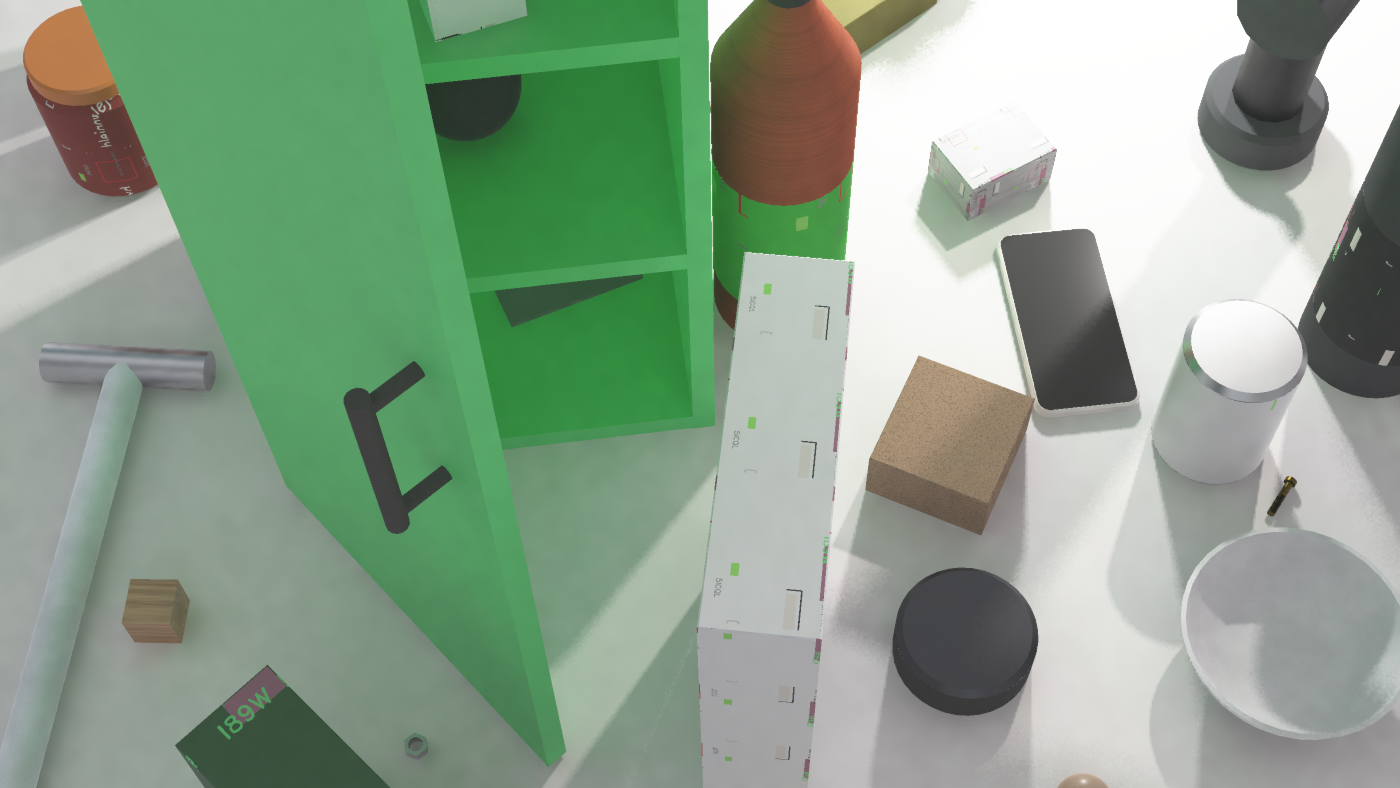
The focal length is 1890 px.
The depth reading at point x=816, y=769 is 1114mm.
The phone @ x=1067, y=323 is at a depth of 1265mm.
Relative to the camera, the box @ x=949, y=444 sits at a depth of 1179mm.
